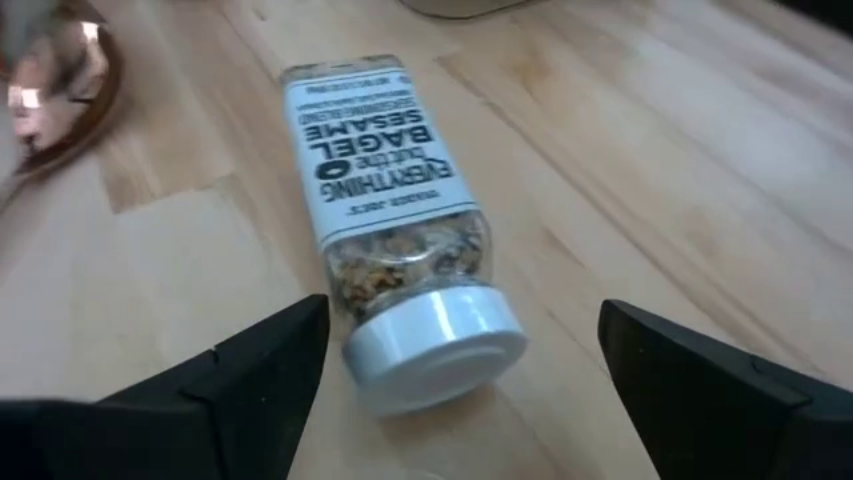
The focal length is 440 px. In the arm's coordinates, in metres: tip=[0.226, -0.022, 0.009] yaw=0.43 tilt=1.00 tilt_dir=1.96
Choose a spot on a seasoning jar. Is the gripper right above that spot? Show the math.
Seasoning jar: pixel (387, 254)
Going straight down, the gripper lands at: (468, 316)
Gap right in the picture ~ -0.021 m
Gap up in the picture ~ 0.009 m
Picture right, in the arm's axes = (cos(yaw), sin(yaw)) = (cos(0.43), sin(0.43)) = (0.909, 0.417)
Picture up, in the arm's axes = (-sin(yaw), cos(yaw)) = (-0.417, 0.909)
Move = gap right * picture right + gap up * picture up = -0.021 * (0.909, 0.417) + 0.009 * (-0.417, 0.909) = (-0.023, -0.001) m
Goal = tip + move = (0.226, -0.022) + (-0.023, -0.001) = (0.203, -0.023) m
Distance to move = sqrt((-0.023)**2 + (-0.001)**2) = 0.023 m
Lined up (within 0.02 m)? 0.023 >= 0.02, so no
